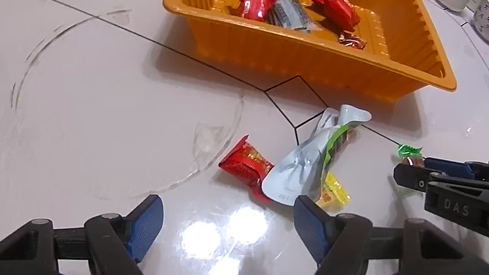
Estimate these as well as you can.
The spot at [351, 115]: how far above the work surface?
2.5cm.

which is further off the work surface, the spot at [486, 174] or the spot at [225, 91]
The spot at [486, 174].

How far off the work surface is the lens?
22.2cm.

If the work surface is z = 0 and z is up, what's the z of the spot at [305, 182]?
2.2cm.

